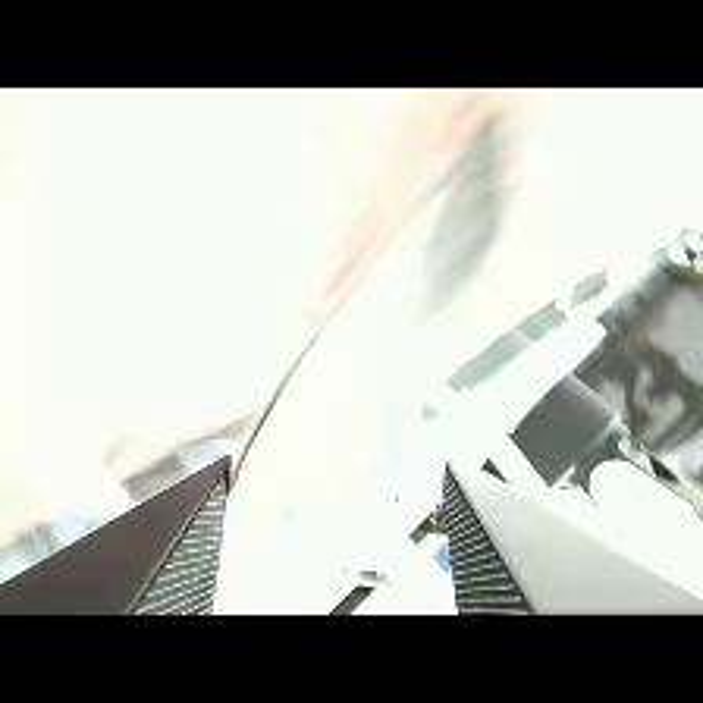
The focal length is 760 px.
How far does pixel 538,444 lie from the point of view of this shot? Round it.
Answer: 0.75 m
